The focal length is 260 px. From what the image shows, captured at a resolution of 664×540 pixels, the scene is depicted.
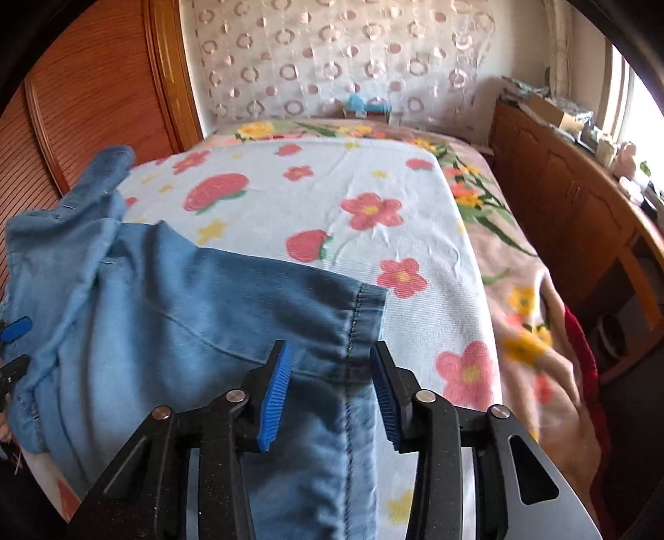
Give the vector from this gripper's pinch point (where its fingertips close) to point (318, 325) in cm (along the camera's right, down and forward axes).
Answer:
(-0.7, -1.5, 1.4)

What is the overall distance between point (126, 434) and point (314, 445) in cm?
11.2

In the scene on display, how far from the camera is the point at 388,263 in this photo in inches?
7.10

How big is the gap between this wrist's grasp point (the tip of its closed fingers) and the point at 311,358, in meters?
0.012

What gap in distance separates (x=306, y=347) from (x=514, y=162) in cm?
185.8

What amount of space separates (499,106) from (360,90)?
1.043 metres

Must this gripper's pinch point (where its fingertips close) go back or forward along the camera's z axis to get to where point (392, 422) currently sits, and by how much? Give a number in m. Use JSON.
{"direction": "back", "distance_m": 0.053}

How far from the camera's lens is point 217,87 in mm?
1611

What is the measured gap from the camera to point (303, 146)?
0.309 m

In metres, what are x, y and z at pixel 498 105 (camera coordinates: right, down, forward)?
(1.226, -1.316, 1.304)

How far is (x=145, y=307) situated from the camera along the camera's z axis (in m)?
0.154

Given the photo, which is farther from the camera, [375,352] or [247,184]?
[247,184]

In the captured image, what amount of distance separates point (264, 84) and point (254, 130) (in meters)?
0.797

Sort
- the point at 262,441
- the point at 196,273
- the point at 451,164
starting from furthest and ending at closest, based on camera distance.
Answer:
the point at 451,164 > the point at 196,273 > the point at 262,441

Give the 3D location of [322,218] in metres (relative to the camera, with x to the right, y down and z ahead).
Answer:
(-0.006, -0.056, 0.215)

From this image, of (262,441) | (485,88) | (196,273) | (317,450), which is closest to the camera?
(262,441)

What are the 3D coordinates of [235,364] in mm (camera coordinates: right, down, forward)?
(-52, 42, 135)

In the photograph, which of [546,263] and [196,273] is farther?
[546,263]

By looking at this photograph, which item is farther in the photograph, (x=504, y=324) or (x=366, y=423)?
(x=504, y=324)

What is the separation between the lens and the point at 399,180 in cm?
24.8

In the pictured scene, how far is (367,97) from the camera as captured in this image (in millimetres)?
1593

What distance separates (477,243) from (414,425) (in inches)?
27.53

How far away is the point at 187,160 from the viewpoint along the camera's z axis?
1.092 feet

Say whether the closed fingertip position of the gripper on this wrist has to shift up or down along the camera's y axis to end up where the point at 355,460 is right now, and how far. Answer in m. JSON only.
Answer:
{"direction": "down", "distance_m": 0.042}

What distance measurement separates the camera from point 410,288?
16.6 cm

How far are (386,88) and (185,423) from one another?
211.0 centimetres

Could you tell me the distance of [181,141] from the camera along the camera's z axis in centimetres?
115.5
